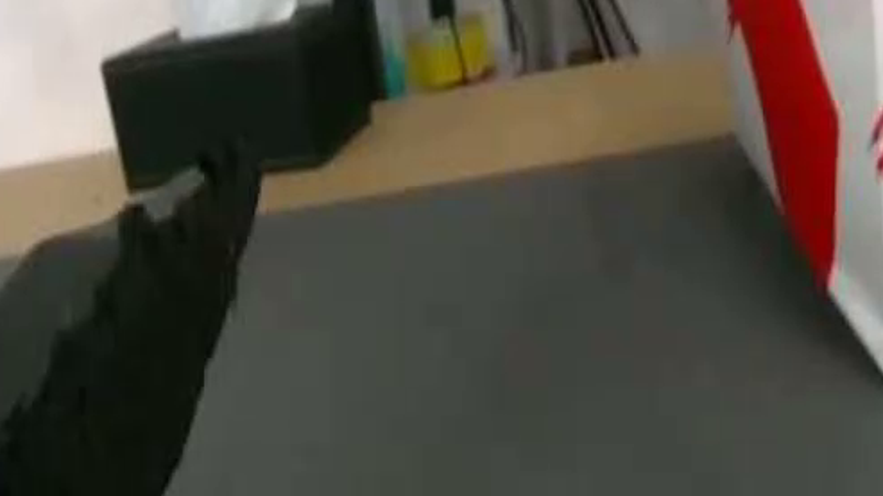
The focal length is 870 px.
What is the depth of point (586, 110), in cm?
77.1
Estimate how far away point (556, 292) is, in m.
0.493
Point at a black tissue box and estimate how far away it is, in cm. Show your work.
Pixel: (282, 88)
Endpoints: (114, 123), (369, 75)
Size in pixels = sqrt((369 - 114)^2 + (123 - 75)^2) = 259 px
Actual size: about 23.2 cm
Depth = focal length * actual size / size in pixels = 870 * 23.2 / 259 = 77.9 cm
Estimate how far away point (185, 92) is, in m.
0.770
